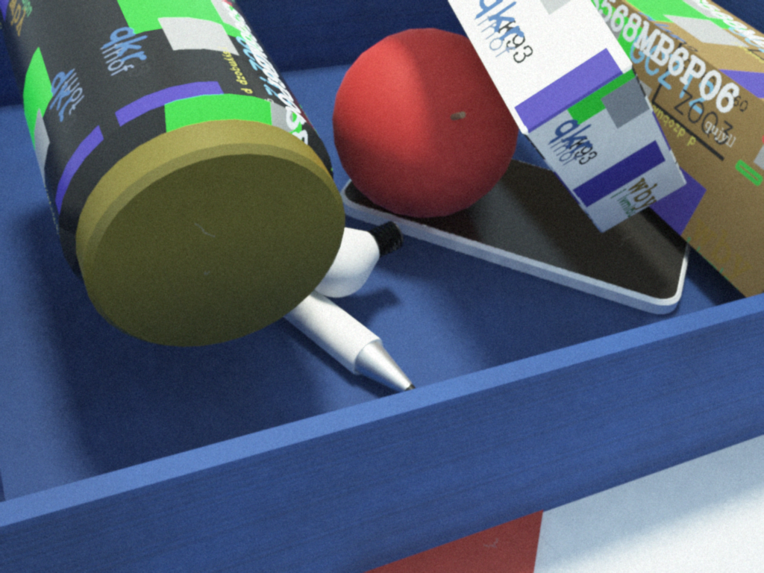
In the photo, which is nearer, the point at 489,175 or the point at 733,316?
the point at 733,316

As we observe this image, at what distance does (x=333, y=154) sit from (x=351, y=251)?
4.74 inches

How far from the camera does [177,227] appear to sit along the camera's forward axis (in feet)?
0.79

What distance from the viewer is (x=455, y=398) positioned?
0.23 metres

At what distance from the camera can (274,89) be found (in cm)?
26.1

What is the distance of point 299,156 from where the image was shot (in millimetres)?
244

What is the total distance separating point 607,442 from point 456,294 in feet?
0.35

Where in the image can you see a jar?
(174, 164)

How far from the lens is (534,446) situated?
0.26 meters

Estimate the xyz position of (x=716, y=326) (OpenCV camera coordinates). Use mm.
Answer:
(98, 12, 263)

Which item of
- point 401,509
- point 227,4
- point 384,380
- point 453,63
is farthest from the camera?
point 453,63

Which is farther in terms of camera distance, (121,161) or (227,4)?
(227,4)

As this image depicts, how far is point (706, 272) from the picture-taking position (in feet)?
1.30

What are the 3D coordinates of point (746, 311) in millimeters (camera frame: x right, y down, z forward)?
(109, 7, 267)

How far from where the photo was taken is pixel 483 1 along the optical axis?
295mm

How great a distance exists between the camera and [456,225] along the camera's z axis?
0.39 metres

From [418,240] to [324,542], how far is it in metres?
0.17

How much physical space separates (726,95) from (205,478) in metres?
0.27
